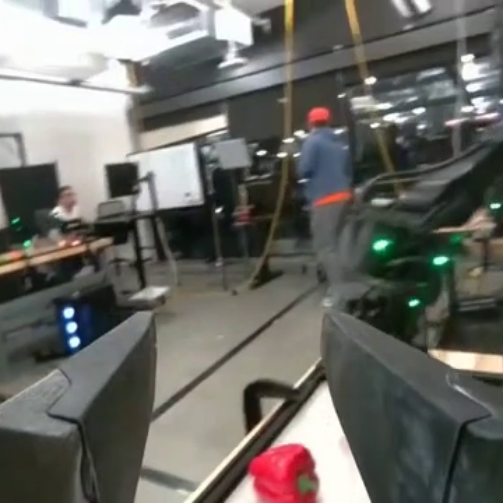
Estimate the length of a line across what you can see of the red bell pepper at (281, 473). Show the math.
True size ≈ 7.7 cm
Endpoints: (249, 473), (315, 473)
Size in the image = 315 − 249 = 66 px
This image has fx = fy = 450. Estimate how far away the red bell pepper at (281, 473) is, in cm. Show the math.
Distance from the camera = focal length × true size ÷ size in the image = 450 × 7.7 ÷ 66 = 52.5 cm
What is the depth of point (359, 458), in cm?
8.7
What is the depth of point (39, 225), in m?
3.758
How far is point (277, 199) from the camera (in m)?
4.308
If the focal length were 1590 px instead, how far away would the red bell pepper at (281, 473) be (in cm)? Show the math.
Distance from the camera = focal length × true size ÷ size in the image = 1590 × 7.7 ÷ 66 = 185.5 cm
